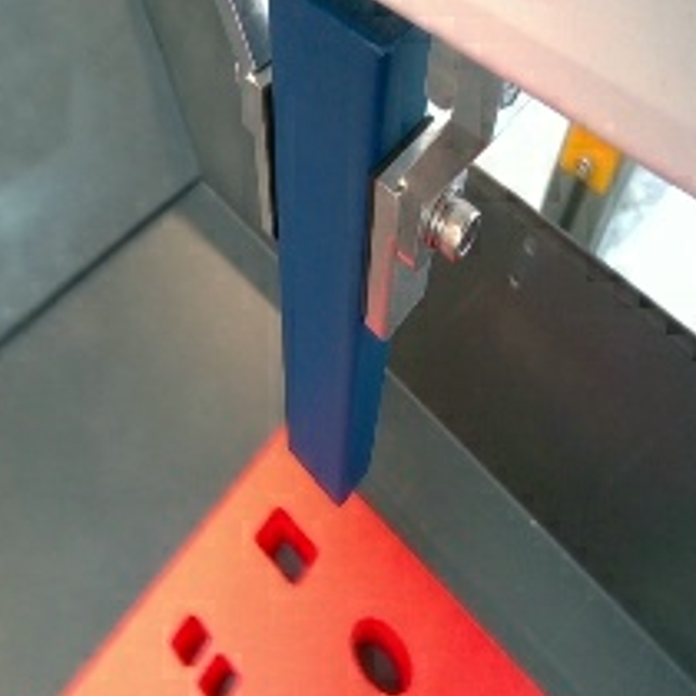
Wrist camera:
- What is the true 3D distance from the spot at (333, 77) to the spot at (213, 137)? Give it in centimetres. A rough figure will do. Reply in plain English.
- Taking depth into account, the spot at (333, 77) and the spot at (213, 137) are 42 cm apart.
- Work out whether the spot at (290, 691) or the spot at (213, 137) is the more distant one. Reply in plain English.
- Of the spot at (290, 691) and the spot at (213, 137), the more distant from the viewpoint is the spot at (213, 137).
- How far into the scene is the spot at (210, 459), counting from the camera? Give it in centimetres. A rough figure will do. Reply in plain English.
- The z-distance from the camera to the spot at (210, 459) is 40 cm.
- Estimate the distance from the camera to the spot at (306, 51). Give it in centimetres. A rough figure will do. Reply in plain English.
- The spot at (306, 51) lies at roughly 11 cm from the camera.
